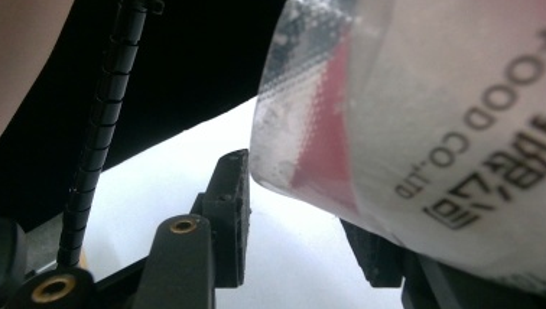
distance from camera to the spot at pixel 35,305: 5.3 cm.
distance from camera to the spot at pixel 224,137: 38.8 cm.
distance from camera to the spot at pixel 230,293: 24.3 cm.
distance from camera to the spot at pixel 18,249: 21.5 cm.
